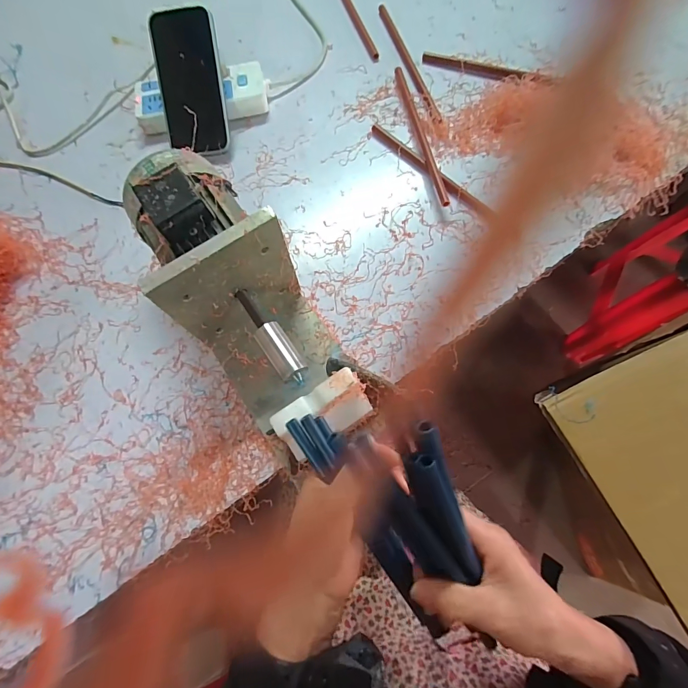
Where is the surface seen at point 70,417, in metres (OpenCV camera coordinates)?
(-0.279, 0.075, 0.385)

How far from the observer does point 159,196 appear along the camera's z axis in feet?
0.976

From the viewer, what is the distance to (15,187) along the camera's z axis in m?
0.486

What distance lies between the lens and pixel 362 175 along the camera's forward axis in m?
0.471

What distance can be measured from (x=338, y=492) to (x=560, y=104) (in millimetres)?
528

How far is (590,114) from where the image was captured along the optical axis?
18.39 inches

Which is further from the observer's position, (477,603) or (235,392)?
(235,392)

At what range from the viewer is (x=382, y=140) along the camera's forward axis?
48.2 cm

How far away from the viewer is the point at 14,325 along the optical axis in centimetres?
42.4

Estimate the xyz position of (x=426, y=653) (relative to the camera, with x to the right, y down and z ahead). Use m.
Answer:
(0.075, 0.278, 0.339)

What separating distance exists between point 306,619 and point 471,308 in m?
0.317

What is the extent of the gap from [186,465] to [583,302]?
121.9cm

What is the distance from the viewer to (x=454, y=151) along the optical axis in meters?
0.471

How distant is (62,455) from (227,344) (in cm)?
19.3

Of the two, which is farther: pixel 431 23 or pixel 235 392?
pixel 431 23

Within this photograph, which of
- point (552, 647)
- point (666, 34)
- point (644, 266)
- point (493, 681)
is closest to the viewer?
point (552, 647)

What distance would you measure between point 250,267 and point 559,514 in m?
1.098

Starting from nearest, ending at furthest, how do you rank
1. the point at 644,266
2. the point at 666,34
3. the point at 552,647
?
the point at 552,647 → the point at 666,34 → the point at 644,266

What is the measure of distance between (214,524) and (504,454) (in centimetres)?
97.4

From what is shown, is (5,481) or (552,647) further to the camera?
(5,481)

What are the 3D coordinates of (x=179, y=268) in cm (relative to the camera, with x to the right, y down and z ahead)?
(-12.1, -5.6, 27.7)

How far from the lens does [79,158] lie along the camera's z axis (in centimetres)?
49.6

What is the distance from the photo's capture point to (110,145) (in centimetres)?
49.9
